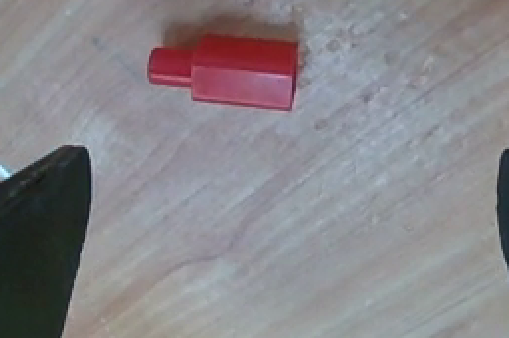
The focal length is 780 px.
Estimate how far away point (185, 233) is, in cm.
21.0
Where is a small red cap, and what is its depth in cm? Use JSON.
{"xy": [231, 70], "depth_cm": 17.3}
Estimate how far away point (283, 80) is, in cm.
17.3
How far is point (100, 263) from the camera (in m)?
0.218
